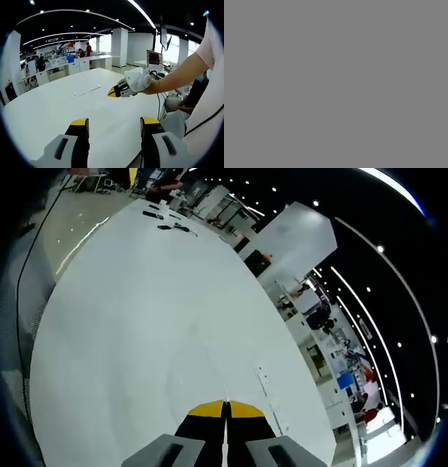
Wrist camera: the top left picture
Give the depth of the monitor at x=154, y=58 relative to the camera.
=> About 83.1 cm.
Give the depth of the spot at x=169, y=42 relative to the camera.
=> About 109.0 cm.
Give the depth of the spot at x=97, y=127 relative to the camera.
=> About 33.2 cm.
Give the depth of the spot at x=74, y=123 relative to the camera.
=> About 8.3 cm.
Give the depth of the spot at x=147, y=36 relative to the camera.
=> About 380.9 cm.
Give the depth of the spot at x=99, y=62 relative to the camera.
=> About 343.8 cm.
